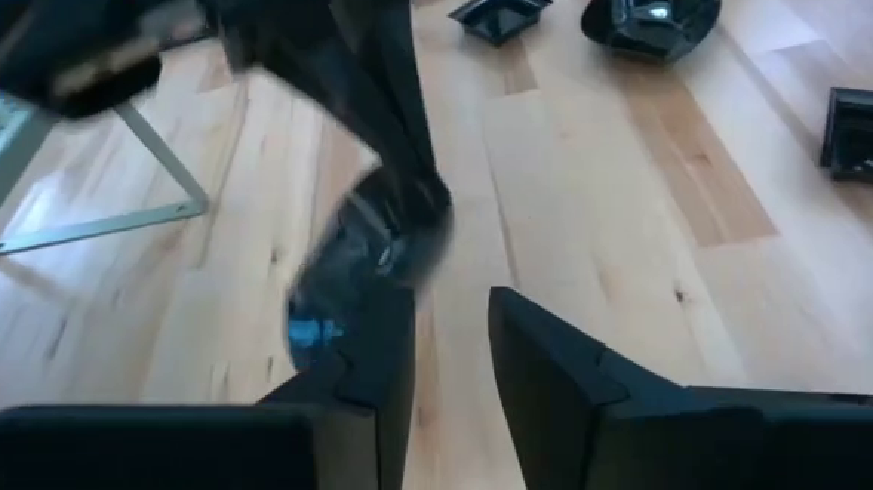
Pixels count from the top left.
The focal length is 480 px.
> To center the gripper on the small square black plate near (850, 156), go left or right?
right
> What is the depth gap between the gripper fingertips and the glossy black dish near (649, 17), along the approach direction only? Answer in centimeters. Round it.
25 cm
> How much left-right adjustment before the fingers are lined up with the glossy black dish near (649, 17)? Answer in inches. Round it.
right: 6 in
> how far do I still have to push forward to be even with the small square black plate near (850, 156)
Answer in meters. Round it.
0.14 m
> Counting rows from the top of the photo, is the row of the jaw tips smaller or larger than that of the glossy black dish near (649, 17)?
larger
